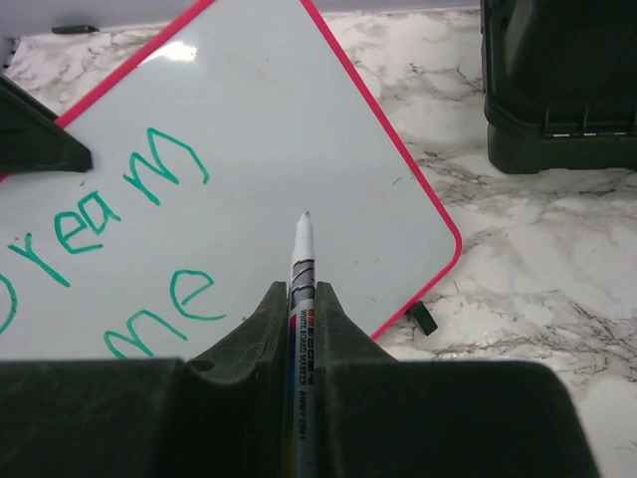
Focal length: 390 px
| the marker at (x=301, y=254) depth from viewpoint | 16 cm |
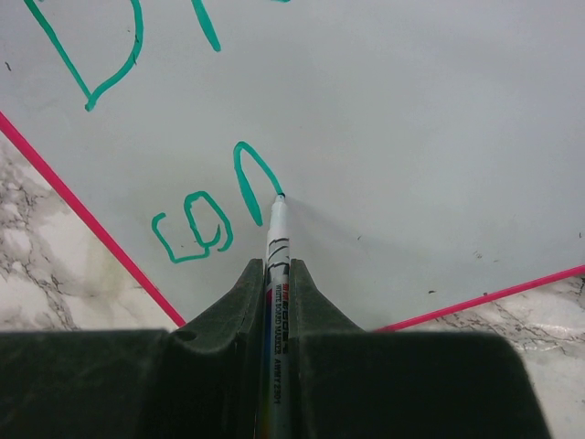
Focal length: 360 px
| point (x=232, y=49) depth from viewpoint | 15 cm |
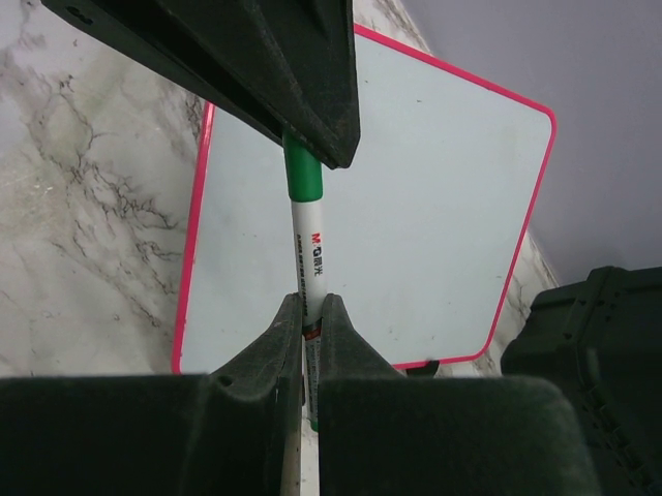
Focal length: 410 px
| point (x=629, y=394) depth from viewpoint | 41 cm |
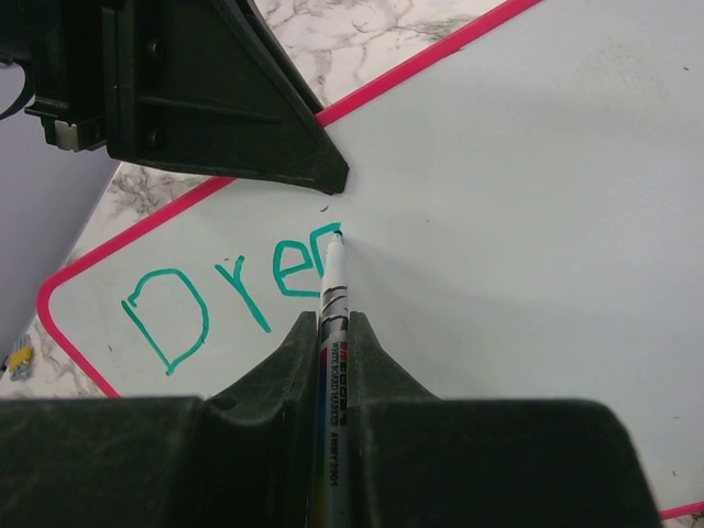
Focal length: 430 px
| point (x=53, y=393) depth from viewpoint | 51 cm |
